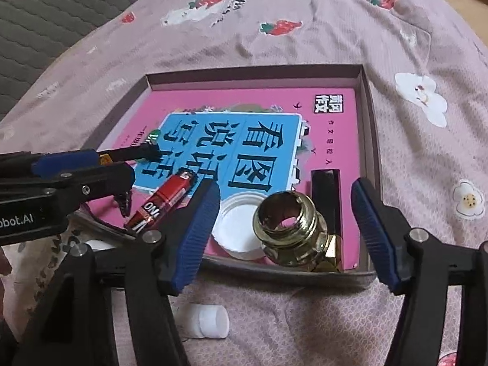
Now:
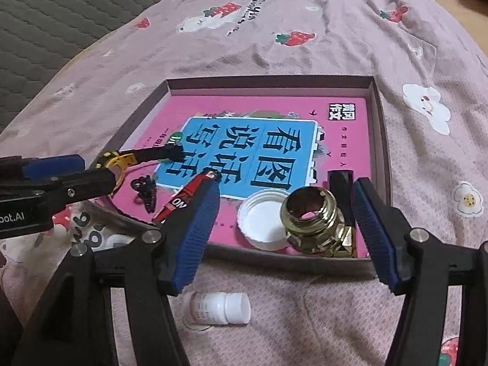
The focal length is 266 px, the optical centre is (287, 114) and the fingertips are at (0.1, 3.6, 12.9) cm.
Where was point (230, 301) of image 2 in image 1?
[205, 314]
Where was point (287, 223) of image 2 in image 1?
[261, 234]
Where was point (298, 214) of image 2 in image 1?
[272, 224]
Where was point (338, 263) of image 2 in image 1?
[320, 276]
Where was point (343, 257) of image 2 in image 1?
[325, 271]
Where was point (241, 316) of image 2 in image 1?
[217, 330]
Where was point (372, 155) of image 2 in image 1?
[362, 152]
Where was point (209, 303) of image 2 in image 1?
[183, 316]
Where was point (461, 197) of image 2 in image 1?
[461, 198]
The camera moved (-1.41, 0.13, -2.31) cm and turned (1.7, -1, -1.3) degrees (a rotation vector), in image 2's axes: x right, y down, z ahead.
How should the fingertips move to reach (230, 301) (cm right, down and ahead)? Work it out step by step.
Match in image 1: (205, 314)
Lens distortion: too large to triangulate
Estimated depth ≈ 15.0 cm
Right of the camera ≈ -4.0 cm
Down from the camera ≈ 13.2 cm
From the fingertips = (right, down, depth) − fingertips = (-4.0, 13.2, 15.0) − (0.1, 3.6, 12.9) = (-4.1, 9.6, 2.1) cm
Between the fingers? no
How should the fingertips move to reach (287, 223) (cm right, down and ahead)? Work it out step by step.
Match in image 1: (261, 234)
Lens distortion: too large to triangulate
Estimated depth ≈ 15.8 cm
Right of the camera ≈ 0.0 cm
Down from the camera ≈ 6.9 cm
From the fingertips = (right, down, depth) − fingertips = (0.0, 6.9, 15.8) − (0.1, 3.6, 12.9) = (-0.1, 3.3, 2.9) cm
Between the fingers? no
